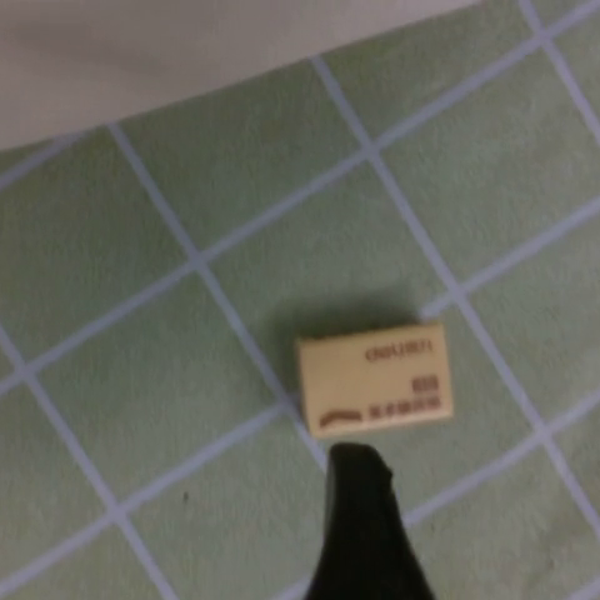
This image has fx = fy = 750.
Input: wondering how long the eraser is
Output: 3.7 centimetres
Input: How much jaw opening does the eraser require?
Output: 2.4 centimetres
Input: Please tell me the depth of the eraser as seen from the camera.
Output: 18.7 centimetres
